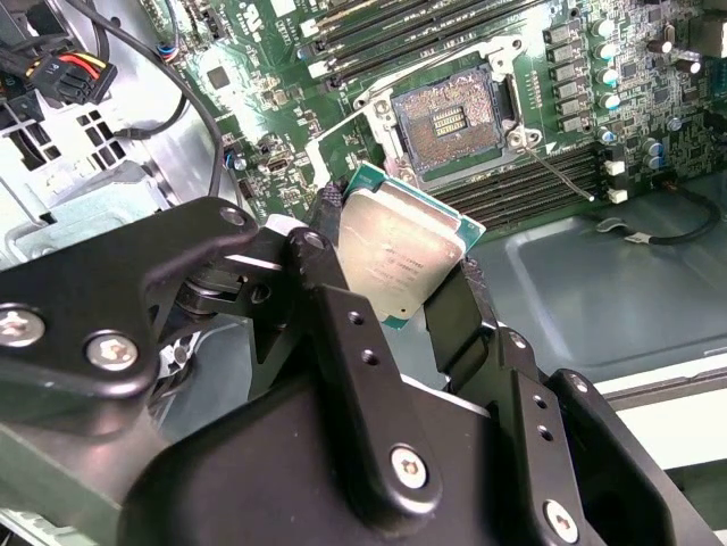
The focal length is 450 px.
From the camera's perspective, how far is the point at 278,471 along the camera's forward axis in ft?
0.201

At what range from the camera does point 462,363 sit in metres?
0.131

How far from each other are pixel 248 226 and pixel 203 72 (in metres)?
0.201

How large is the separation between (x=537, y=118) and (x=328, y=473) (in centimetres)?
26.6

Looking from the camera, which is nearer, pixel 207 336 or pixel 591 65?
pixel 591 65

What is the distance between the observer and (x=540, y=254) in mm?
296

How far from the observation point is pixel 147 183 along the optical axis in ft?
0.732

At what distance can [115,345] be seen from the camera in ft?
0.209

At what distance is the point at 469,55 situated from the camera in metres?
0.255

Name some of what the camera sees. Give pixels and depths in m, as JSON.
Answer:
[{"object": "small flat square cpu", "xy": [398, 256], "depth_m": 0.151}]

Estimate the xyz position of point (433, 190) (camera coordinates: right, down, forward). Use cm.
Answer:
(4.7, -5.2, 29.9)

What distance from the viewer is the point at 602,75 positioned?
0.837 ft

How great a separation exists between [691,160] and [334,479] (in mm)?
323

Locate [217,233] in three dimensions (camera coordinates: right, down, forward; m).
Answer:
(-0.032, -0.008, 0.099)

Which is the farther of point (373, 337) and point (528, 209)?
point (528, 209)

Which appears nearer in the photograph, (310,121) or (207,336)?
(310,121)

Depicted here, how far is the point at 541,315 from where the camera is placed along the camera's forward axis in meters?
0.247

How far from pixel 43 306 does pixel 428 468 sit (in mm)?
60
